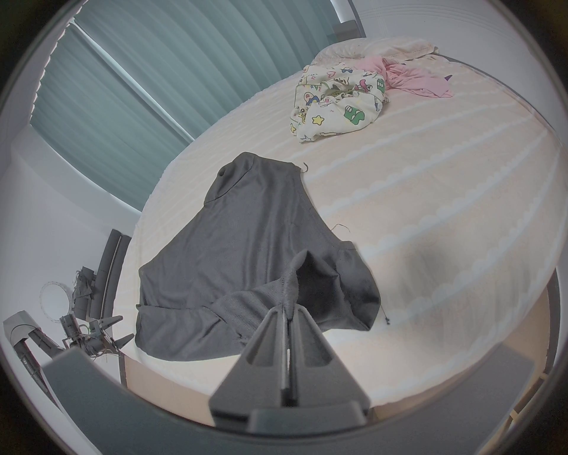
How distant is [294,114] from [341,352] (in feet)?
1.350

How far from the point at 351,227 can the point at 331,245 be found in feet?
0.120

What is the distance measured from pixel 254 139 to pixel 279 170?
0.799ft

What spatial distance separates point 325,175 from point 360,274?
6.43 inches

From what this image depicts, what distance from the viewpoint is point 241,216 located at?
28.3 cm

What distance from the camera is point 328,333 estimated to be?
136mm

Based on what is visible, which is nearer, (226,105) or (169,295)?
(169,295)

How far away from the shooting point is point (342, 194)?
0.211 metres

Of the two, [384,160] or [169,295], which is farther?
[169,295]

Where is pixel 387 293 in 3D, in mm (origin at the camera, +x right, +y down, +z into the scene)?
(107, 67, 132)

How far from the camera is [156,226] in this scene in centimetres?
55.3

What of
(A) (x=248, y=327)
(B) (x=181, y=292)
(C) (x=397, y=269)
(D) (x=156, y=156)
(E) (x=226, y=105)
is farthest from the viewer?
(D) (x=156, y=156)

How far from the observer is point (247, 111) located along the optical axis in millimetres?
703

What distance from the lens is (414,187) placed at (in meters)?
0.163

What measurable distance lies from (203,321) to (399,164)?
393mm

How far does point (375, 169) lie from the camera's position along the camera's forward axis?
20.1 centimetres

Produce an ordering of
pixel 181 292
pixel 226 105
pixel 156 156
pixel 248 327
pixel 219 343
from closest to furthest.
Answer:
pixel 248 327, pixel 219 343, pixel 181 292, pixel 226 105, pixel 156 156

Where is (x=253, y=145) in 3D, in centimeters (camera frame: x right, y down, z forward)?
(-8.8, -24.3, 41.7)

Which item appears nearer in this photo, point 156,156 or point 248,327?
point 248,327

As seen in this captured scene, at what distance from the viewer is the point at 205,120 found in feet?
3.975

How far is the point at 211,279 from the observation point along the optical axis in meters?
0.247

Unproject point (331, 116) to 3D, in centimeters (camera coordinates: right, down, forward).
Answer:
(9.2, -21.3, 24.9)

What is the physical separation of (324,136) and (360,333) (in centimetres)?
33.6
